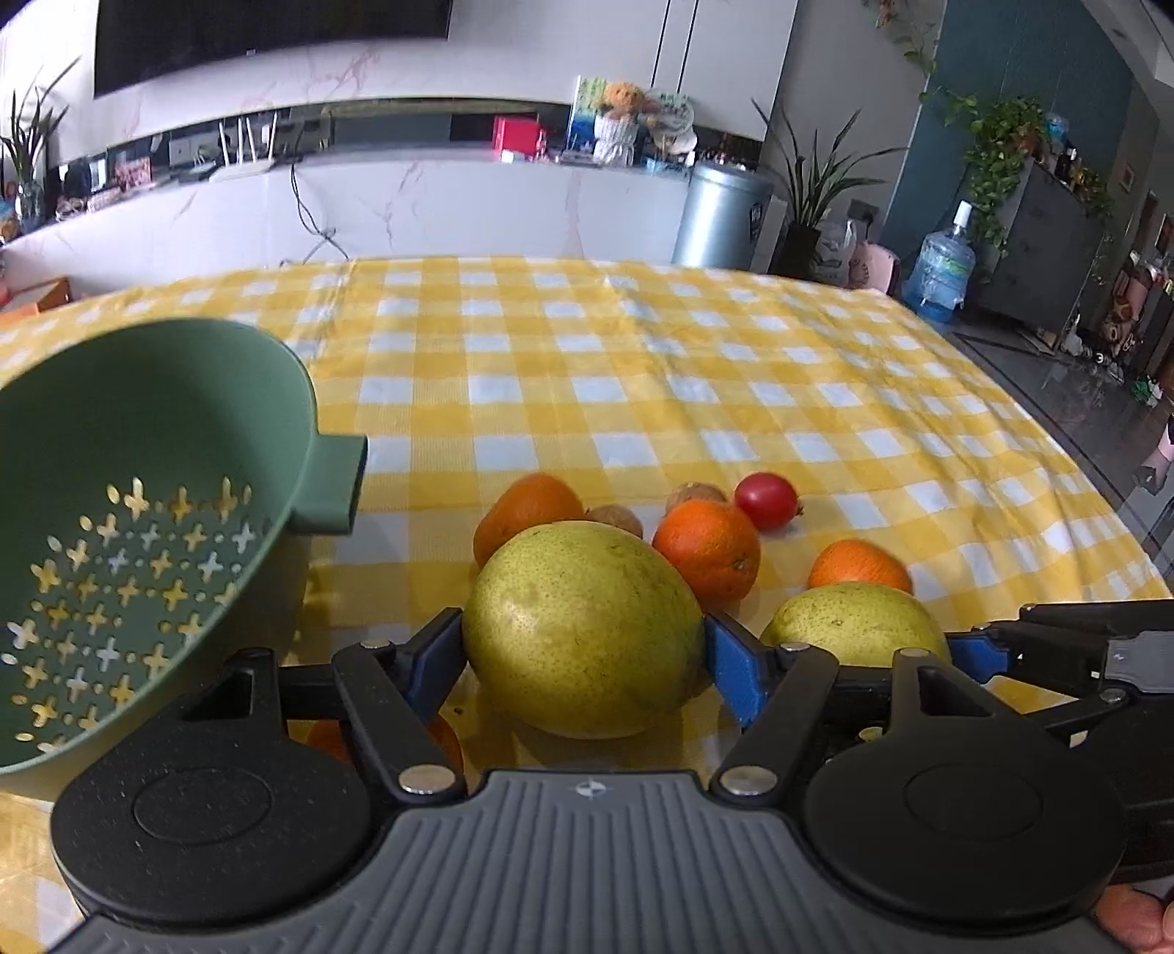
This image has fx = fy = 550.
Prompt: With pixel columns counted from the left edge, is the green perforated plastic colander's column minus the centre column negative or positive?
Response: negative

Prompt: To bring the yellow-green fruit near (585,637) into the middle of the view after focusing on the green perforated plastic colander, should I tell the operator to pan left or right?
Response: right

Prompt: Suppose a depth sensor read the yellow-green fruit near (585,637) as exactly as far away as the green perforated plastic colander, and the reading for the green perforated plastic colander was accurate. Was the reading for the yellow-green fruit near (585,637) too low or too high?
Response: too high

